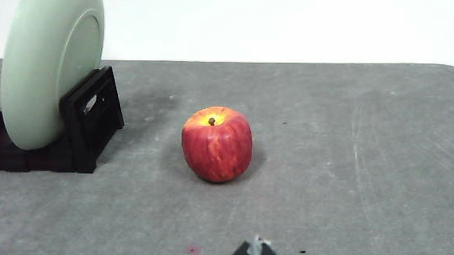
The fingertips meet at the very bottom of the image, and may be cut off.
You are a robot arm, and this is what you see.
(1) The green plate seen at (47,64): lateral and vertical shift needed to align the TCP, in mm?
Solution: Approximately 179 millimetres to the left and 52 millimetres up.
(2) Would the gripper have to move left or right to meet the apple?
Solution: Confirmed: left.
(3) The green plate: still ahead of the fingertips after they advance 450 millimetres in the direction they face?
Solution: no
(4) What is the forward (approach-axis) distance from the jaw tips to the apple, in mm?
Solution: Looks like 208 millimetres.
